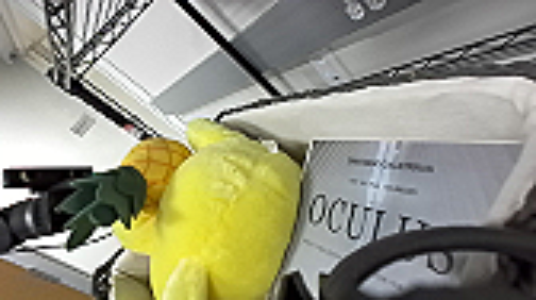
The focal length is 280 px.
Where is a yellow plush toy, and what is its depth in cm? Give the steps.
Pixel: (212, 237)
Opposite edges: (159, 198), (281, 254)
Span in the image = sqrt((281 - 159)**2 + (254 - 198)**2) = 134 px
True span ~ 13.1 cm
Distance from the camera = focal length * true span / span in the image = 280 * 13.1 / 134 = 27.4 cm
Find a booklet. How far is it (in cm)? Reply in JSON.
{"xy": [365, 183], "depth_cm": 23.1}
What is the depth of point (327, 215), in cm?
25.2
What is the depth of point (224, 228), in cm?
25.5
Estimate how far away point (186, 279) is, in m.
0.244
